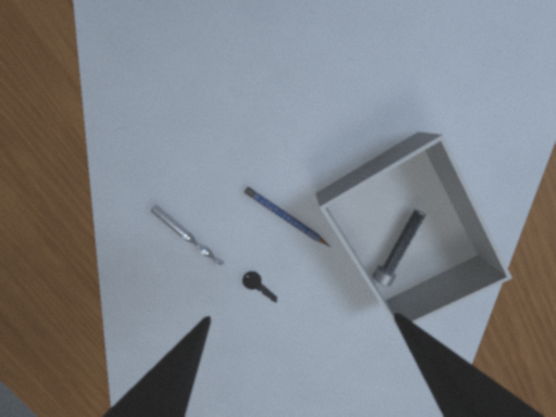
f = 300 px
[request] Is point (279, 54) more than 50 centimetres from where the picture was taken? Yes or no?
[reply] no
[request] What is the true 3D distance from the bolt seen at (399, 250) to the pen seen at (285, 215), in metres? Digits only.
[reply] 0.107
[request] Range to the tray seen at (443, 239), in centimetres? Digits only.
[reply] 27.6
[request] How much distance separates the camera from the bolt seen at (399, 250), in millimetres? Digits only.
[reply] 266
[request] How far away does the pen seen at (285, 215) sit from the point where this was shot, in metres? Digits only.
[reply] 0.271
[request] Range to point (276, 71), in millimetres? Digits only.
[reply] 242
